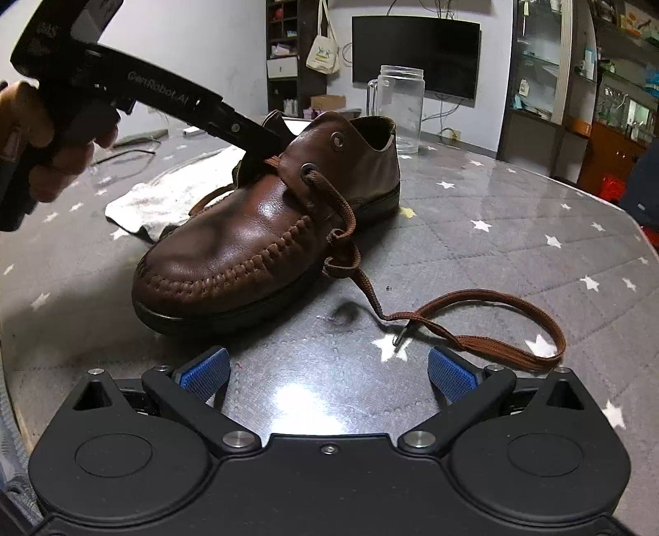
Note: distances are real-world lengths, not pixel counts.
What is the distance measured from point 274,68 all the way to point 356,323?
2.814 m

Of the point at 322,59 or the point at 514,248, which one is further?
the point at 322,59

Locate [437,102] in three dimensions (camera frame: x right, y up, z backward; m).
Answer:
(0.836, 1.333, -2.026)

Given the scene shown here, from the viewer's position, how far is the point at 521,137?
1.686 metres

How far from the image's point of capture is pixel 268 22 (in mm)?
2011

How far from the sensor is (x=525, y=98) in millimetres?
1375

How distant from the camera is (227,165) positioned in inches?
16.17

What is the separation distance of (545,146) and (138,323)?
2.340 m

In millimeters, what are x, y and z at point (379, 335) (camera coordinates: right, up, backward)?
(29, -35, -175)

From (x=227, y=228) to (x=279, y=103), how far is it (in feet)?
9.557

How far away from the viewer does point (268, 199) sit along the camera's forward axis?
6.83 inches

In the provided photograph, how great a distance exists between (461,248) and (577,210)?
0.956 ft

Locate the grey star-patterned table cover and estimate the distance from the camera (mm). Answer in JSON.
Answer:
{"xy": [515, 231], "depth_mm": 281}

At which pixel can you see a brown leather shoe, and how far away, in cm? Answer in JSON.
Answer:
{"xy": [263, 231], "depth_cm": 16.4}

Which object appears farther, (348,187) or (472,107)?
(472,107)

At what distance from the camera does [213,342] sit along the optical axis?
0.167 m

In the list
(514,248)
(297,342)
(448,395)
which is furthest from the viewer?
(514,248)

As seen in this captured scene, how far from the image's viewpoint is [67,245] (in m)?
0.251

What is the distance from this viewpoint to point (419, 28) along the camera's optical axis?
169.7 cm
